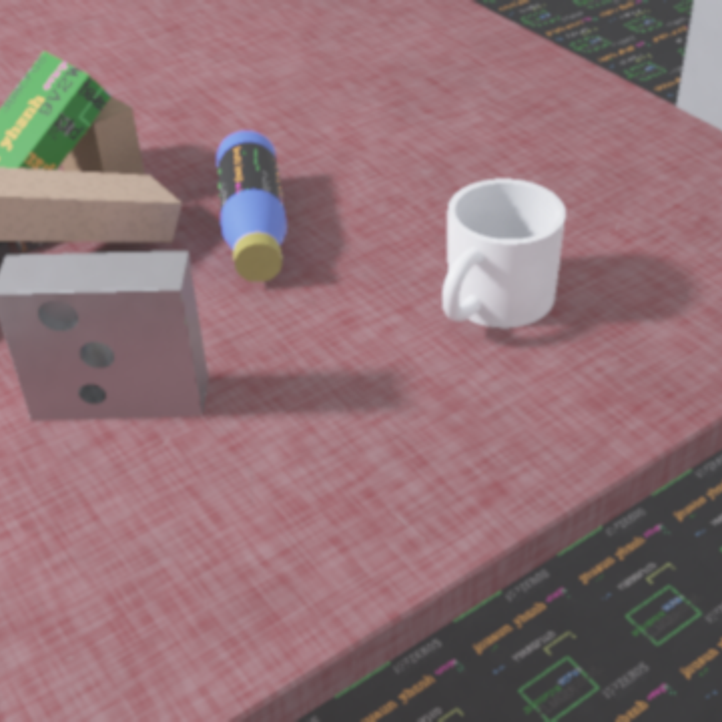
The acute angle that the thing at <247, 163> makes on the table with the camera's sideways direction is 83 deg.
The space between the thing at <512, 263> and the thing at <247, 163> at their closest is 0.11 metres.
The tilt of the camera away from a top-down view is 49 deg.
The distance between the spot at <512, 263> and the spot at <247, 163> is 0.21 metres.
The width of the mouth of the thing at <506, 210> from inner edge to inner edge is 0.06 metres.
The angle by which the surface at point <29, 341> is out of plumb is 0 deg.
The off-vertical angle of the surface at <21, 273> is 90 deg.
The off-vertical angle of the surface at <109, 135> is 0 deg.
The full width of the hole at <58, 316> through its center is 0.02 metres.
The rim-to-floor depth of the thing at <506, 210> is 0.06 metres.
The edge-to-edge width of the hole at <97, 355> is 0.02 metres.
